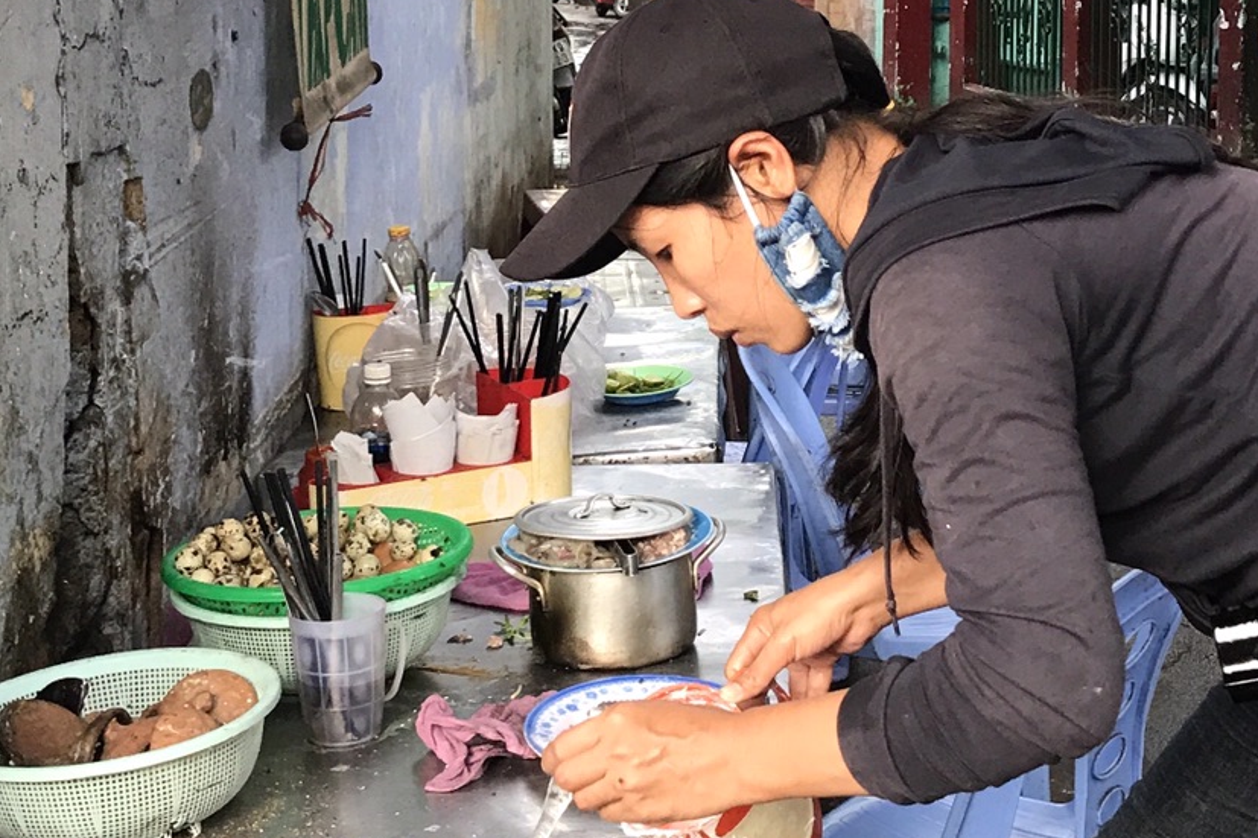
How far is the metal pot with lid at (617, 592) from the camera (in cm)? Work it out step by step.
Endpoints: (494, 550), (706, 550)
Physical span ≈ 29.8 cm
Apparent span = 706 - 494 = 212 px
Focal length ≈ 1970 px
Distance from the camera = focal length * physical span / apparent span = 1970 * 29.8 / 212 = 276.9 cm
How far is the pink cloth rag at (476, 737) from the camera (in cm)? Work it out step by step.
Endpoints: (417, 735), (524, 735)
Physical span ≈ 13.7 cm
Apparent span = 524 - 417 = 107 px
Distance from the camera = focal length * physical span / apparent span = 1970 * 13.7 / 107 = 252.2 cm
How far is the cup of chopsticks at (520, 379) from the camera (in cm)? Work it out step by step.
Endpoints: (517, 287), (517, 459)
Physical span ≈ 33.1 cm
Apparent span = 459 - 287 = 172 px
Distance from the camera = focal length * physical span / apparent span = 1970 * 33.1 / 172 = 379.1 cm
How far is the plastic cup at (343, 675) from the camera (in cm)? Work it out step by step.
Endpoints: (342, 591), (341, 758)
Physical span ≈ 21.7 cm
Apparent span = sqrt((342 - 341)^2 + (758 - 591)^2) = 167 px
Distance from the camera = focal length * physical span / apparent span = 1970 * 21.7 / 167 = 256.0 cm
